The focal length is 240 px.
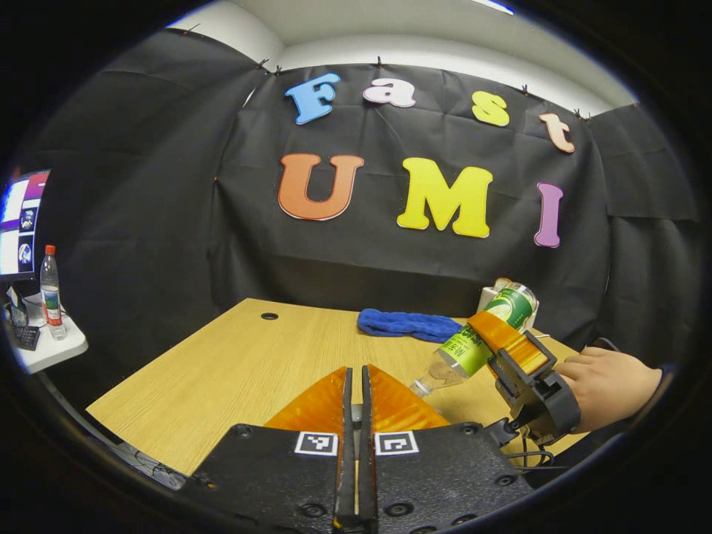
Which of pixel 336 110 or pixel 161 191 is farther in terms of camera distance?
pixel 336 110

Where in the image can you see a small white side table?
[55, 345]

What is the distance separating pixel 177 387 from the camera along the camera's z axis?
25.2 centimetres

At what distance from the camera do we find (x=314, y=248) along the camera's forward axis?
80.0cm

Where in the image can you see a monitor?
(21,222)

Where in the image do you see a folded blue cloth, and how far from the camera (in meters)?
(407, 325), 0.636 meters

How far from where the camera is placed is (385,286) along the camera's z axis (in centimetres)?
78.5

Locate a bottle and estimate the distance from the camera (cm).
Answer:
(474, 347), 23.3 cm

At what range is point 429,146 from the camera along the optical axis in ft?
2.509

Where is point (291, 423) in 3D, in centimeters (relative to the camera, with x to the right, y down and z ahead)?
(-2.7, 7.5, 7.7)

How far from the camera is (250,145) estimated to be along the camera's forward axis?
0.791m

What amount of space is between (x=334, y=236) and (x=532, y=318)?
2.301ft

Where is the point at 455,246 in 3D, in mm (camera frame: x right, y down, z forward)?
(342, -80, 760)

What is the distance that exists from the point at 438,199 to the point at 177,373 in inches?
35.66

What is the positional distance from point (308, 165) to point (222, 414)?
0.893 metres

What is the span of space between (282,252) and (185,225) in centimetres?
38.7

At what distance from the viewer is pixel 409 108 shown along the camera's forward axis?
77.1 centimetres

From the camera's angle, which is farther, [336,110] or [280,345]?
[336,110]

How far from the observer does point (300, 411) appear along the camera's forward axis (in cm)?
8.7

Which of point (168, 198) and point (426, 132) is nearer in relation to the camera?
point (168, 198)

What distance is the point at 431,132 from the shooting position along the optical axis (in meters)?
0.763
